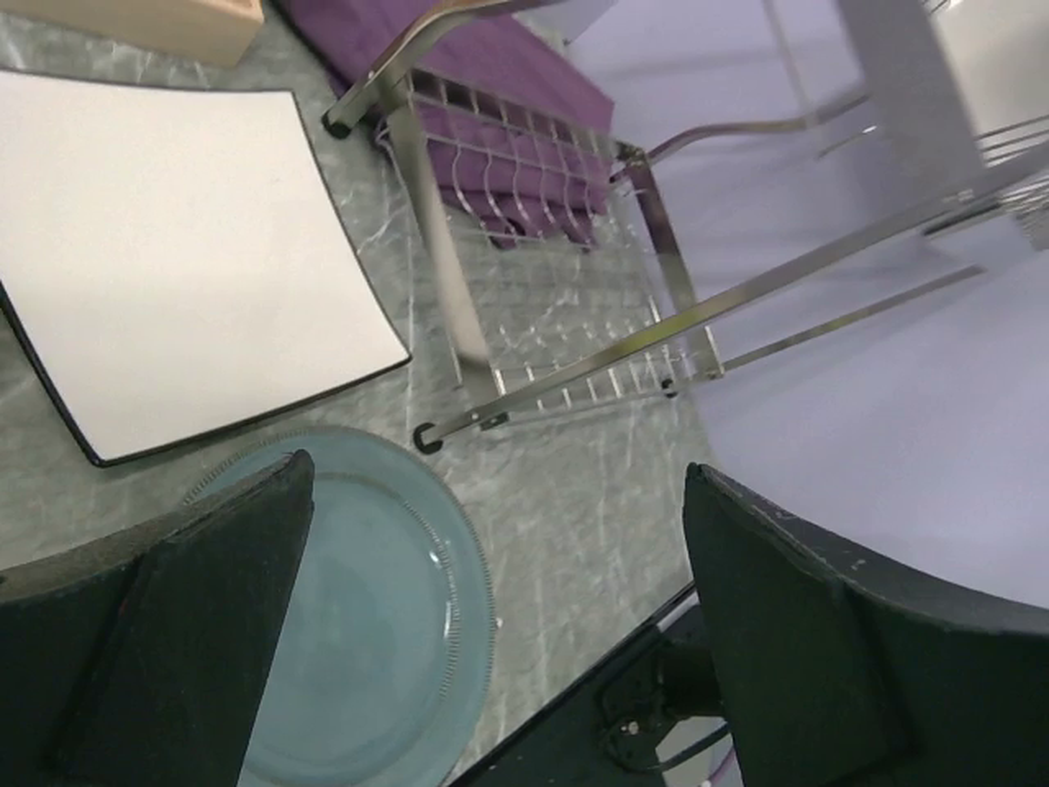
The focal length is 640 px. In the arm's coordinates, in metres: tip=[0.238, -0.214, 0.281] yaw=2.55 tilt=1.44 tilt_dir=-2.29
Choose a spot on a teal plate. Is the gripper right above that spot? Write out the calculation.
Teal plate: pixel (377, 687)
Spot straight below the gripper: (140, 606)
Gap right in the image ≈ 0.139 m
Gap up in the image ≈ -0.024 m
Image right, in the arm's axes = (cos(yaw), sin(yaw)) = (cos(2.55), sin(2.55)) = (-0.830, 0.558)
Image up, in the arm's axes = (-sin(yaw), cos(yaw)) = (-0.558, -0.830)
Move = gap right * image right + gap up * image up = 0.139 * (-0.830, 0.558) + (-0.024) * (-0.558, -0.830) = (-0.102, 0.097) m
Goal = tip + move = (0.238, -0.214) + (-0.102, 0.097) = (0.136, -0.117) m
Length of the move = sqrt((-0.102)^2 + 0.097^2) = 0.141 m
Lined up (within 0.02 m)? 0.141 >= 0.02, so no
